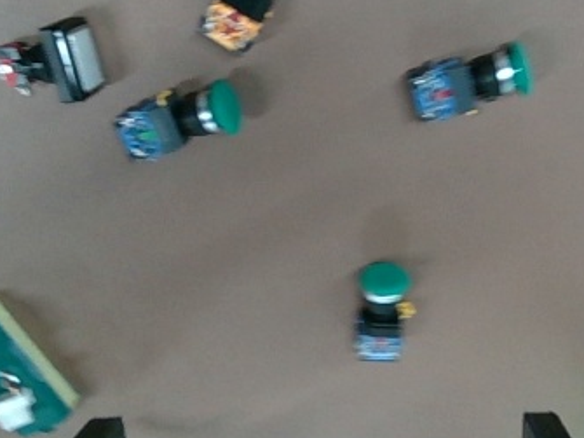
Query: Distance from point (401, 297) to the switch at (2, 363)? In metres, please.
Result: 0.31m
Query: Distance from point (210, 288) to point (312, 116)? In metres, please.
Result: 0.17m
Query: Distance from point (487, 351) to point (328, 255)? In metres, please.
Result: 0.17m
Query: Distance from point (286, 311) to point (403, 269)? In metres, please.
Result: 0.10m
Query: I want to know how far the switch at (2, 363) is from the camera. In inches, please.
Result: 22in
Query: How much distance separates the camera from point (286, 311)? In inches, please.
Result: 22in
